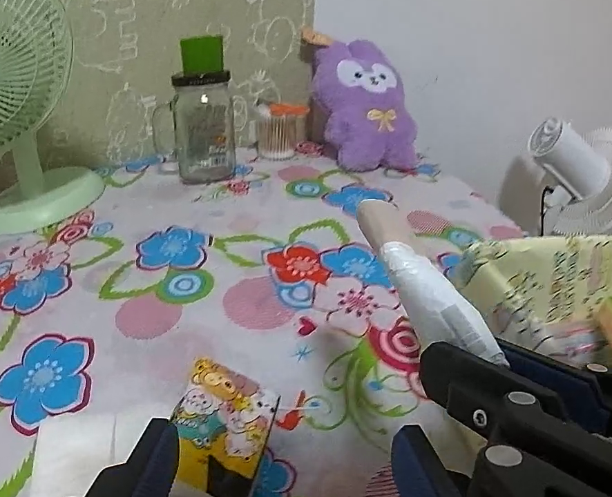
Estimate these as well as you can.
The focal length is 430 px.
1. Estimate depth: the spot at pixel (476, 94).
73.6 cm
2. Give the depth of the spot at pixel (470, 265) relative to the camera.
20.8 cm
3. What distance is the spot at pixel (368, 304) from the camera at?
32.8 cm
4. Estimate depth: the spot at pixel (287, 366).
26.9 cm
